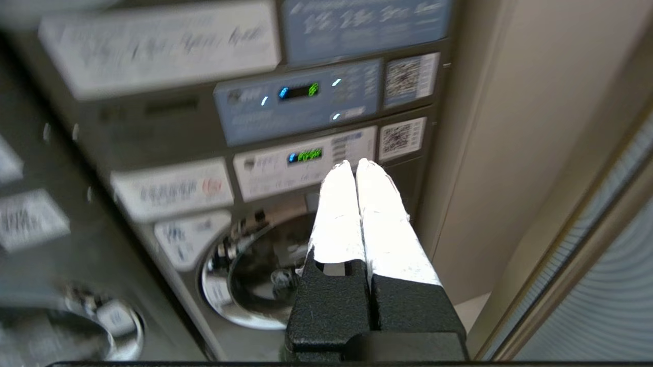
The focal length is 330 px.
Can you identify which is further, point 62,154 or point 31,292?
point 31,292

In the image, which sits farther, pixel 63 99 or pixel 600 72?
pixel 600 72

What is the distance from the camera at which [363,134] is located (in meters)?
0.65

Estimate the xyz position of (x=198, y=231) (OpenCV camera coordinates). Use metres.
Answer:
(-0.259, 0.095, 0.677)

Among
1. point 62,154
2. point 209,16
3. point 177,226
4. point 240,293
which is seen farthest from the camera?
point 240,293

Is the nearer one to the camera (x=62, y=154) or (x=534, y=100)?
(x=62, y=154)

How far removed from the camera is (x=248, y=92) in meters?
0.52

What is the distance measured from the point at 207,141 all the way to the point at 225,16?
0.653ft

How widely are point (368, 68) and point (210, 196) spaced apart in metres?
0.37

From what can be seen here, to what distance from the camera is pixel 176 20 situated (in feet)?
1.40

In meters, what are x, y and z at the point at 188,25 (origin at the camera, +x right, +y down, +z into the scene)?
(-0.179, -0.205, 0.433)

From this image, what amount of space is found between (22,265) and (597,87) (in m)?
1.24

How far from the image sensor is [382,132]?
0.67 meters

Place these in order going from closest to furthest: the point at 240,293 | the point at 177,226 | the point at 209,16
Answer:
1. the point at 209,16
2. the point at 177,226
3. the point at 240,293

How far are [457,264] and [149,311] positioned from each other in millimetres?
940

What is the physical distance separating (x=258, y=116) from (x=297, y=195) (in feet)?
0.67

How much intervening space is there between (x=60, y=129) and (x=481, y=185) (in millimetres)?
909

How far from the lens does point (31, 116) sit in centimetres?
48.9

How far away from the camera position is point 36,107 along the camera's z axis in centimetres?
49.1

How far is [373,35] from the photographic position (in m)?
0.53

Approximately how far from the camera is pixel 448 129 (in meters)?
0.75

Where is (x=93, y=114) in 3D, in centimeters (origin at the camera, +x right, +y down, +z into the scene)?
(-33.5, -9.9, 47.8)

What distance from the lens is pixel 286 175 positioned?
646 mm
